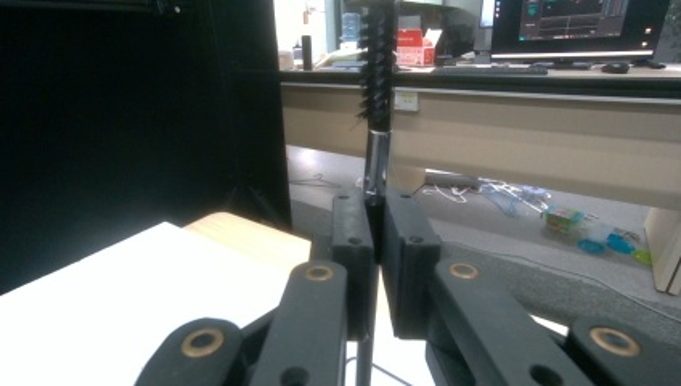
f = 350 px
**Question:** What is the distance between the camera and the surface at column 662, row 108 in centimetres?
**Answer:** 103.1 centimetres

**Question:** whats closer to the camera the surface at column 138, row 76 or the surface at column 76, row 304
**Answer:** The surface at column 76, row 304

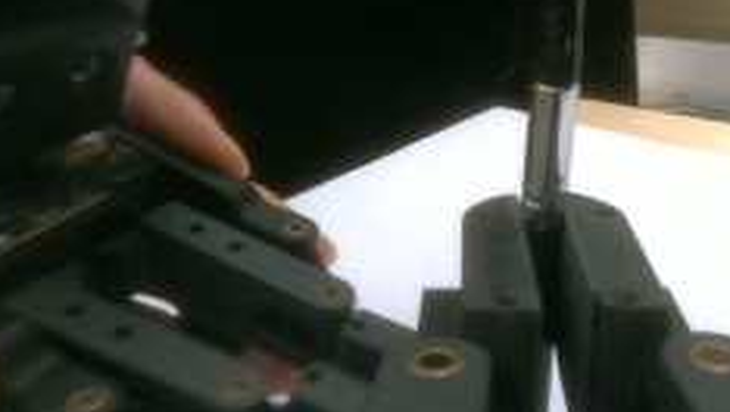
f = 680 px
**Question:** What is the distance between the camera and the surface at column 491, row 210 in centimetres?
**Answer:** 10.5 centimetres

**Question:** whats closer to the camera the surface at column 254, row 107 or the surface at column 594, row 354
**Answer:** The surface at column 594, row 354

